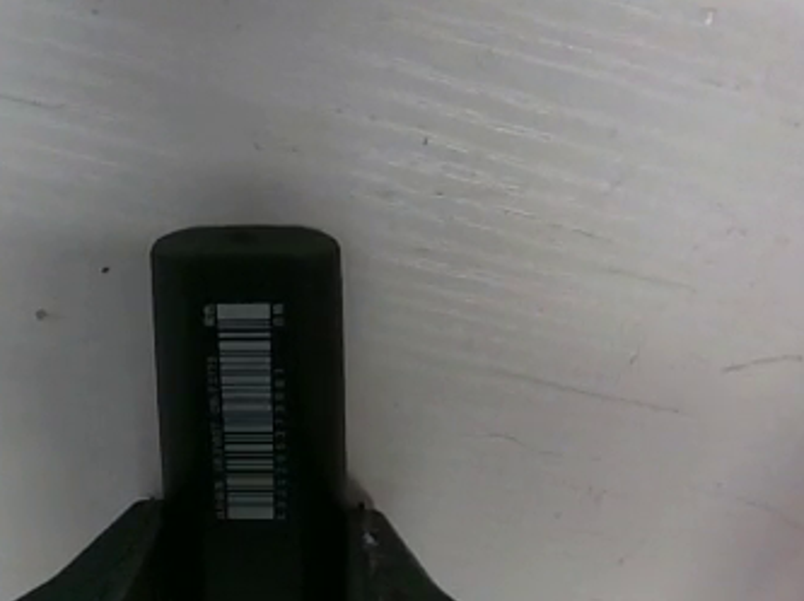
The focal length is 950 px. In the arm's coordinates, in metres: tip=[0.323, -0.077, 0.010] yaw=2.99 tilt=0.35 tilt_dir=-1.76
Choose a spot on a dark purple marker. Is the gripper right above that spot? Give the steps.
Dark purple marker: at (249, 298)
Going straight down, the gripper lands at: (259, 528)
Offset right in the image ≈ 0.001 m
Offset up in the image ≈ 0.043 m
Image right, in the arm's axes = (cos(yaw), sin(yaw)) = (cos(2.99), sin(2.99)) = (-0.989, 0.151)
Image up, in the arm's axes = (-sin(yaw), cos(yaw)) = (-0.151, -0.989)
Move = offset right * image right + offset up * image up = 0.001 * (-0.989, 0.151) + 0.043 * (-0.151, -0.989) = (-0.007, -0.042) m
Target = tip + move = (0.323, -0.077) + (-0.007, -0.042) = (0.316, -0.119) m
Length of the move = sqrt((-0.007)^2 + (-0.042)^2) = 0.043 m
Lined up (within 0.02 m)? 0.043 >= 0.02, so no
